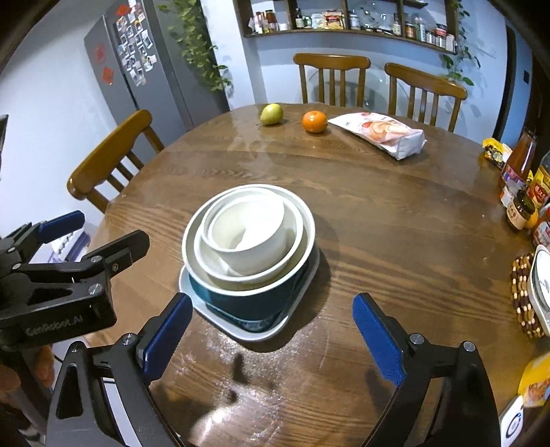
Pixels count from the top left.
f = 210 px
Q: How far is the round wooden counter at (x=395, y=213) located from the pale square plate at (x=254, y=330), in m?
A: Estimated: 0.26 metres.
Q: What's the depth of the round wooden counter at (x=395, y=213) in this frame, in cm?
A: Close to 29 centimetres.
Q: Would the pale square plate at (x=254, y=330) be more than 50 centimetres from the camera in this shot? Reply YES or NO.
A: NO.
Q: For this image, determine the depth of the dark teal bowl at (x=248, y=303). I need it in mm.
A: It's about 184 millimetres away.
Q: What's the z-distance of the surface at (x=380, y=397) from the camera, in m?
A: 0.15 metres, roughly.
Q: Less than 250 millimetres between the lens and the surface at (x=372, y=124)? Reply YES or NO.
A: NO.
